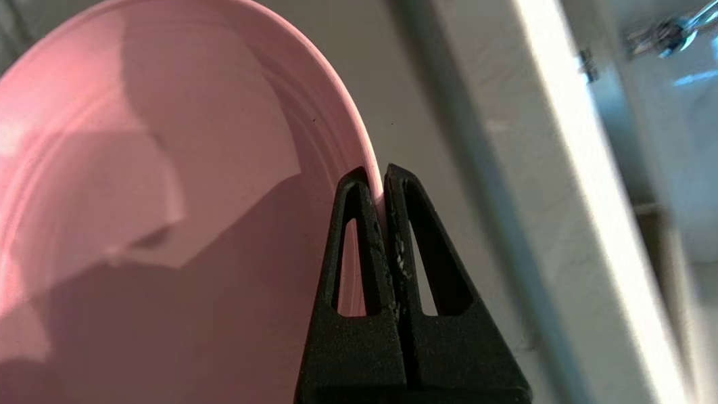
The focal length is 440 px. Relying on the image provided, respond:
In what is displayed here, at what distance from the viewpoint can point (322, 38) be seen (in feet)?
1.011

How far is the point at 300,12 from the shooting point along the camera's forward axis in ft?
1.014

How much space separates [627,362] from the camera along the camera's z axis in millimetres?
265

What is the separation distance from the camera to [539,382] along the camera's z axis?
0.305 m

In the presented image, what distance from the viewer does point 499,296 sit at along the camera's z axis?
304 mm
